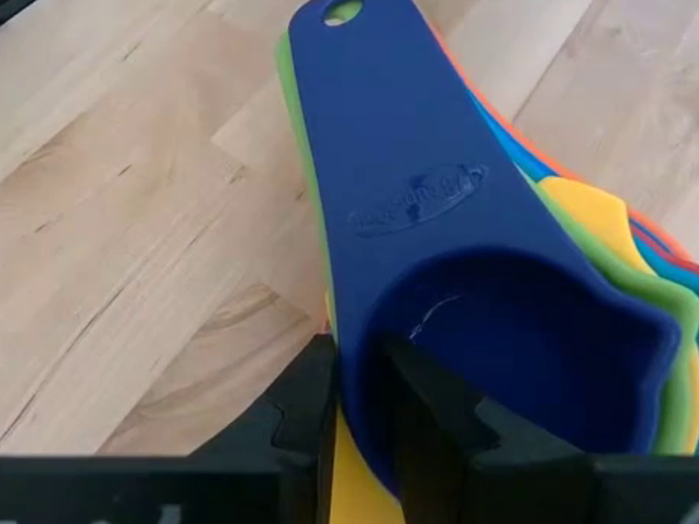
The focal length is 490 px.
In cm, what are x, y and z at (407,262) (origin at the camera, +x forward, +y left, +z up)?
(8.5, -1.0, 0.0)

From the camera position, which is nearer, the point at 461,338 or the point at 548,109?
the point at 461,338

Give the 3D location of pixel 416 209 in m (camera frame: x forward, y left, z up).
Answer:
(0.089, -0.012, 0.009)

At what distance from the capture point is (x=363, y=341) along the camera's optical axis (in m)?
0.08

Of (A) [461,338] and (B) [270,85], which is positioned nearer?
(A) [461,338]

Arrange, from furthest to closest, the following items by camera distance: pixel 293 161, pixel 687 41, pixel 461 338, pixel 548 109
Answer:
pixel 687 41, pixel 548 109, pixel 293 161, pixel 461 338

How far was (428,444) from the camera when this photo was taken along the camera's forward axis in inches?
2.92

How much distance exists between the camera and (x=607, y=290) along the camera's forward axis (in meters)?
0.08

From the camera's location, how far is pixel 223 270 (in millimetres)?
167

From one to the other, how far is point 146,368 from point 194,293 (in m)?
0.03

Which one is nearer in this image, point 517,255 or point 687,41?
point 517,255

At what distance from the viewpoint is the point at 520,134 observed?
0.690 feet

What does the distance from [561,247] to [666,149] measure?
178 millimetres

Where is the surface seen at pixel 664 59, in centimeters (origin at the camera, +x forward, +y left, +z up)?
(24.2, -14.8, 9.6)

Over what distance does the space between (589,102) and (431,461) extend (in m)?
0.20

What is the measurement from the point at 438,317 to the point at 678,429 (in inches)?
1.71

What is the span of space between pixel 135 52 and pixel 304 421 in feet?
0.60

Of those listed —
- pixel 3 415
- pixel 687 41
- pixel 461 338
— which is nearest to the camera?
pixel 461 338

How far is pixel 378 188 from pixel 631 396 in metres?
0.06

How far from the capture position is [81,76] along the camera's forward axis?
0.18m

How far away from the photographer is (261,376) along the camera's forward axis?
15.7 cm

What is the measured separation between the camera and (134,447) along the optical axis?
0.14m

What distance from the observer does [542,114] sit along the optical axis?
217 millimetres
